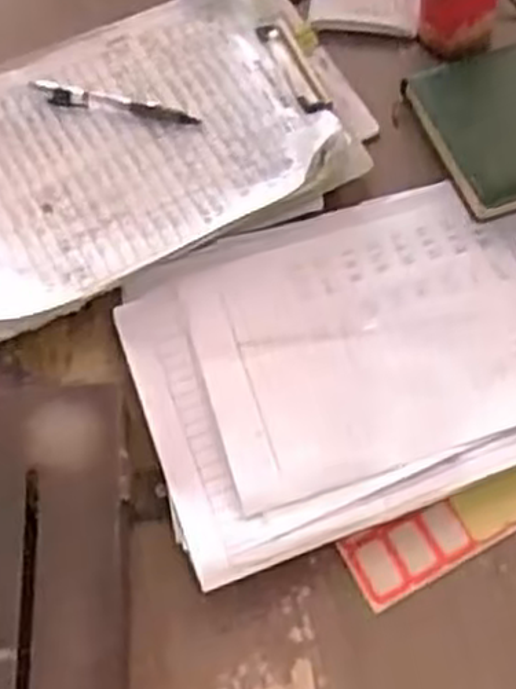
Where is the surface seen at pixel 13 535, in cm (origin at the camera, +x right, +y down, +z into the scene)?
(-14.0, 10.8, 60.9)

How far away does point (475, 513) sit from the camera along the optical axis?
62.6 centimetres

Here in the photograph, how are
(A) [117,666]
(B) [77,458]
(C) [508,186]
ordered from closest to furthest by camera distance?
(A) [117,666], (B) [77,458], (C) [508,186]

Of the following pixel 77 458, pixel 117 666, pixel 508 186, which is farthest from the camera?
pixel 508 186

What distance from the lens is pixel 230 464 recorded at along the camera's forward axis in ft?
2.09

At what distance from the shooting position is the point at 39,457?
0.62m

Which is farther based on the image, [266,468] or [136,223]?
[136,223]

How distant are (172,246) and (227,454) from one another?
0.15m

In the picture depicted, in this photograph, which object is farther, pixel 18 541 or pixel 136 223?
pixel 136 223

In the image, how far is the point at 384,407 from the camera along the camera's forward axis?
0.65 meters

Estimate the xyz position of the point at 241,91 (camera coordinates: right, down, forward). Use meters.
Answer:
(-0.013, -0.189, 0.734)

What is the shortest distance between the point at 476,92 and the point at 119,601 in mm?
428

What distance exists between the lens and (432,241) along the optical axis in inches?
27.51

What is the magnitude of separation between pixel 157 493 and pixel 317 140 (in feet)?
0.87

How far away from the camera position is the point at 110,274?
69.5 cm

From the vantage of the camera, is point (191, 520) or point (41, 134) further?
point (41, 134)

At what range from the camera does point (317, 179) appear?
2.292 feet

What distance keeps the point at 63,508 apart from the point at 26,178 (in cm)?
26.2

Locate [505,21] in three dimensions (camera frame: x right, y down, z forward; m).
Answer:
(0.198, -0.258, 0.766)

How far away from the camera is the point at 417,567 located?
24.53 inches

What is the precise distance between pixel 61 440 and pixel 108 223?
168 millimetres

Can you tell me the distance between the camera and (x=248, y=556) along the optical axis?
0.61 m
